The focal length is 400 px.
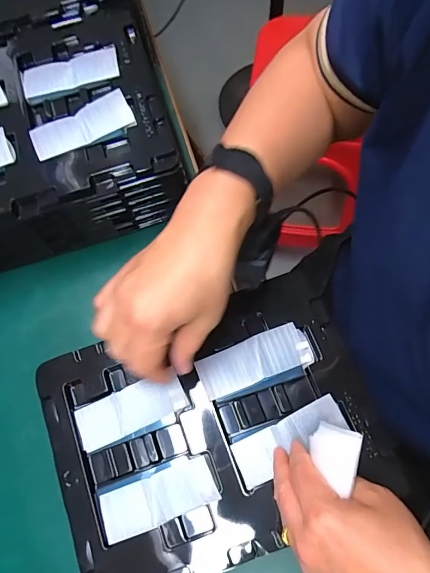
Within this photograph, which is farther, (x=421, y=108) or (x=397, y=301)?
(x=397, y=301)

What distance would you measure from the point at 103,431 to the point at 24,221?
0.694ft

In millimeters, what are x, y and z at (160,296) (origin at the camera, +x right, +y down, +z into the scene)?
(-35, 9, 260)

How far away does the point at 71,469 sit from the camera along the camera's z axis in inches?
12.81

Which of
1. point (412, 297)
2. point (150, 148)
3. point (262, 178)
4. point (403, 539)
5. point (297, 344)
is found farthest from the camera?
point (150, 148)

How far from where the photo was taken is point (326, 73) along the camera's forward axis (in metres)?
0.325

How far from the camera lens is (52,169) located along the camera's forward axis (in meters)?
0.399

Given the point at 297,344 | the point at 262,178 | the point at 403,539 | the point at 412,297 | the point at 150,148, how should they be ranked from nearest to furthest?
1. the point at 403,539
2. the point at 412,297
3. the point at 262,178
4. the point at 297,344
5. the point at 150,148

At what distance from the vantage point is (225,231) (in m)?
0.276

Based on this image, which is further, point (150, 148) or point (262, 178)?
point (150, 148)

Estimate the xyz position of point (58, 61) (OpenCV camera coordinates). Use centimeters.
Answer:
(-16.3, -23.0, 45.1)

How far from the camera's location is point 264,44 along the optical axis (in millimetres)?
912

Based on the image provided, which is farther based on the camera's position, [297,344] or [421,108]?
[297,344]

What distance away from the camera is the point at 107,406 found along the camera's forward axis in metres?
0.346

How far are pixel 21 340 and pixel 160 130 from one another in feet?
0.848

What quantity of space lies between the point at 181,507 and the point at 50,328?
227 millimetres

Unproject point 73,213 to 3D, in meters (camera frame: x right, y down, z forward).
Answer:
(-0.138, -0.067, 0.404)

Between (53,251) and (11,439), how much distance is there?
20.0 centimetres

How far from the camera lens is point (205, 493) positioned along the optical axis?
1.016 ft

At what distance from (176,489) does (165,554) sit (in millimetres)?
51

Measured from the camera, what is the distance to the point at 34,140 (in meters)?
0.411

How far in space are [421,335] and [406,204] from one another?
0.288 ft

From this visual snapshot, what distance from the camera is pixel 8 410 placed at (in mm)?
393
